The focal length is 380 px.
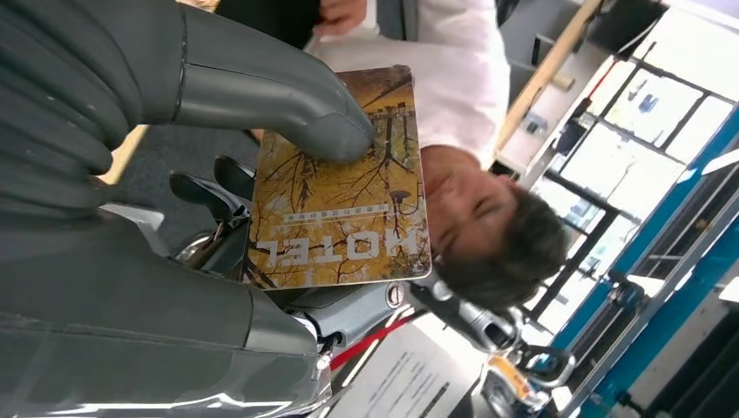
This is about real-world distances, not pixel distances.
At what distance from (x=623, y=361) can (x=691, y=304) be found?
732 millimetres

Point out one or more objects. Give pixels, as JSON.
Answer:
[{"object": "room key", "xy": [344, 187]}]

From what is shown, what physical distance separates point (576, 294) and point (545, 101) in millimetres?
4121

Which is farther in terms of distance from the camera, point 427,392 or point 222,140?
point 427,392

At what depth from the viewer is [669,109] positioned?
17.410 ft

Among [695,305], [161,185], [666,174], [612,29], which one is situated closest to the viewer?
[161,185]

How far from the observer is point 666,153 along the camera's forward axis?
17.353 ft

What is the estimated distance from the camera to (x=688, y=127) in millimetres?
5215

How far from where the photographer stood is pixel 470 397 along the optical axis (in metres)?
5.492

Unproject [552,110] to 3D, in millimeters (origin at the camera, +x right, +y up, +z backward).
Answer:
(1210, 679, -2446)

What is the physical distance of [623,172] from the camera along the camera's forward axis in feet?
17.943

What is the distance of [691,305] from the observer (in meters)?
3.020

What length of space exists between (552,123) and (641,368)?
2286 mm

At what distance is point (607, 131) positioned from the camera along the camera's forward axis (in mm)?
5619

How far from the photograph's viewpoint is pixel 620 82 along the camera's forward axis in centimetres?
561.3

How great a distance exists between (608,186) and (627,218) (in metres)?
0.522

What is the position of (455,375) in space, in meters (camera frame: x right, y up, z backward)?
(1.311, -2.444, -5.627)

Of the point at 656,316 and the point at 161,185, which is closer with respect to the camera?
the point at 161,185
